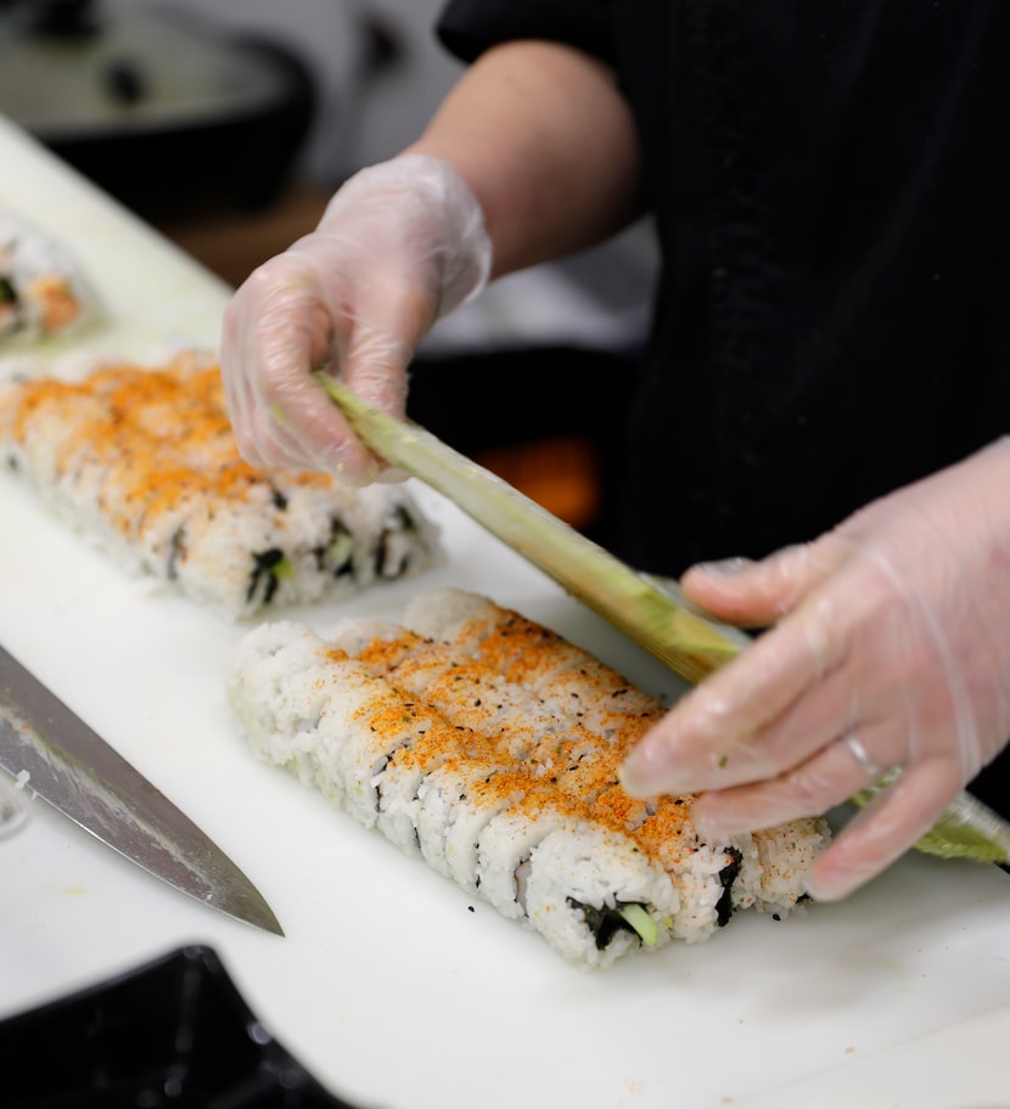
1. Guess how far the clear plastic glove at (348, 313) is from the lens. Tell me briefly.
Looking through the camera, the clear plastic glove at (348, 313) is about 29.3 inches away.
